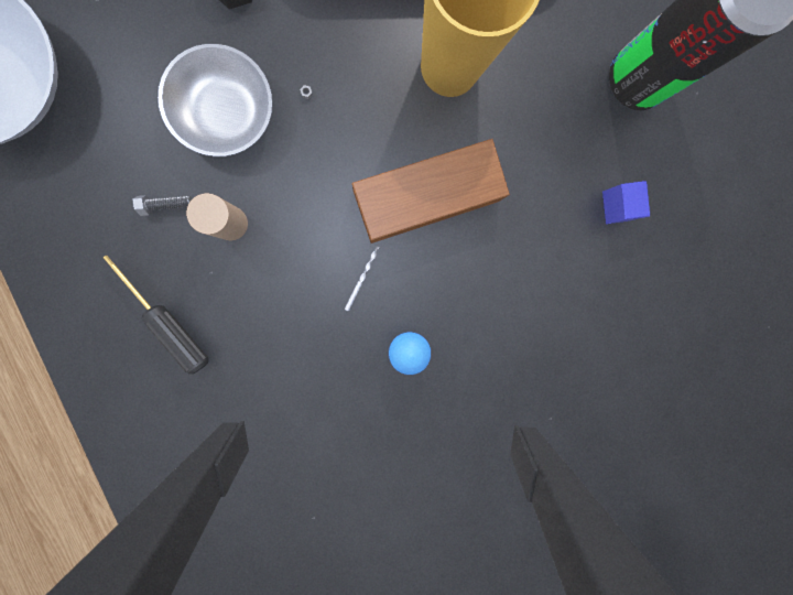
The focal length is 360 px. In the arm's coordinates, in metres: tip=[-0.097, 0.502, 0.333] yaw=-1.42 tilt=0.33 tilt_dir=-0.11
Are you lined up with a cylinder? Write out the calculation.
Cylinder: pixel (216, 217)
Where the gripper would land: (371, 333)
Offset right in the image ~ -0.128 m
Offset up in the image ~ 0.101 m
Image right, in the arm's axes = (cos(yaw), sin(yaw)) = (cos(-1.42), sin(-1.42)) = (0.150, -0.989)
Image up, in the arm's axes = (-sin(yaw), cos(yaw)) = (0.989, 0.150)
Move = offset right * image right + offset up * image up = -0.128 * (0.150, -0.989) + 0.101 * (0.989, 0.150) = (0.081, 0.142) m
New position = tip + move = (-0.097, 0.502) + (0.081, 0.142) = (-0.016, 0.644) m
Length of the move = sqrt(0.081**2 + 0.142**2) = 0.163 m
Lined up (within 0.02 m)? 0.163 >= 0.02, so no
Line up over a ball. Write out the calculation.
Ball: pixel (410, 353)
Where the gripper would land: (371, 333)
Offset right in the image ~ 0.035 m
Offset up in the image ~ -0.012 m
Image right, in the arm's axes = (cos(yaw), sin(yaw)) = (cos(-1.42), sin(-1.42)) = (0.150, -0.989)
Image up, in the arm's axes = (-sin(yaw), cos(yaw)) = (0.989, 0.150)
Move = offset right * image right + offset up * image up = 0.035 * (0.150, -0.989) + (-0.012) * (0.989, 0.150) = (-0.007, -0.036) m
New position = tip + move = (-0.097, 0.502) + (-0.007, -0.036) = (-0.104, 0.466) m
Length of the move = sqrt((-0.007)**2 + (-0.036)**2) = 0.037 m
Already lined up (within 0.02 m)? 0.037 >= 0.02, so no
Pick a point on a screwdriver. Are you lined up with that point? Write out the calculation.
Screwdriver: pixel (169, 332)
Where the gripper would land: (371, 333)
Offset right in the image ~ -0.181 m
Offset up in the image ~ 0.003 m
Image right, in the arm's axes = (cos(yaw), sin(yaw)) = (cos(-1.42), sin(-1.42)) = (0.150, -0.989)
Image up, in the arm's axes = (-sin(yaw), cos(yaw)) = (0.989, 0.150)
Move = offset right * image right + offset up * image up = -0.181 * (0.150, -0.989) + 0.003 * (0.989, 0.150) = (-0.024, 0.179) m
New position = tip + move = (-0.097, 0.502) + (-0.024, 0.179) = (-0.121, 0.681) m
Length of the move = sqrt((-0.024)**2 + 0.179**2) = 0.181 m
Lined up (within 0.02 m)? 0.181 >= 0.02, so no
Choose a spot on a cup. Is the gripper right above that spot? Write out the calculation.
Cup: pixel (463, 46)
Where the gripper would land: (371, 333)
Offset right in the image ~ 0.064 m
Offset up in the image ~ 0.224 m
Image right, in the arm's axes = (cos(yaw), sin(yaw)) = (cos(-1.42), sin(-1.42)) = (0.150, -0.989)
Image up, in the arm's axes = (-sin(yaw), cos(yaw)) = (0.989, 0.150)
Move = offset right * image right + offset up * image up = 0.064 * (0.150, -0.989) + 0.224 * (0.989, 0.150) = (0.231, -0.030) m
New position = tip + move = (-0.097, 0.502) + (0.231, -0.030) = (0.134, 0.472) m
Length of the move = sqrt(0.231**2 + (-0.030)**2) = 0.233 m
Lined up (within 0.02 m)? 0.233 >= 0.02, so no
